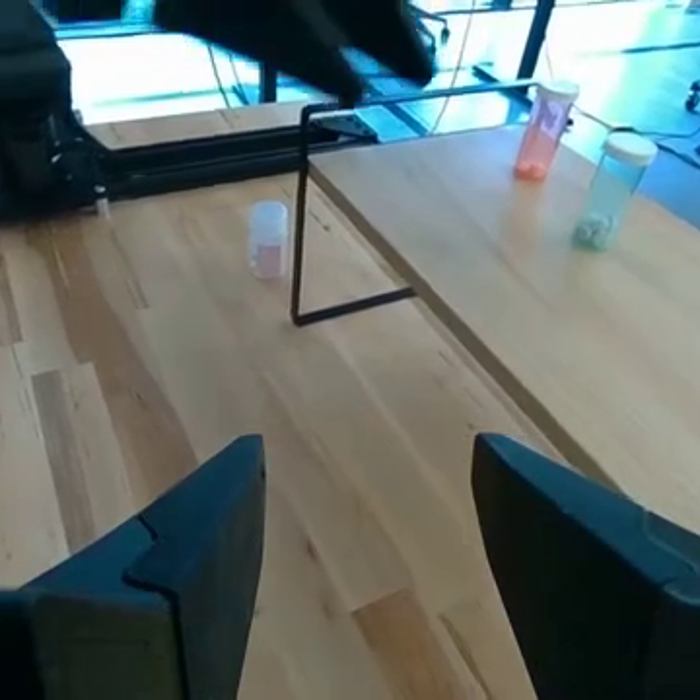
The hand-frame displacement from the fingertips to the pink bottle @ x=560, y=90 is 13.4 centimeters to the right, 7.0 centimeters up and 31.7 centimeters forward.
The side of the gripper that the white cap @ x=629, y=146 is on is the right.
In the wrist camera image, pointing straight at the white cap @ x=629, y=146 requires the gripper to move up.
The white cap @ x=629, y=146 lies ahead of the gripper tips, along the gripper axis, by 24.8 centimeters.
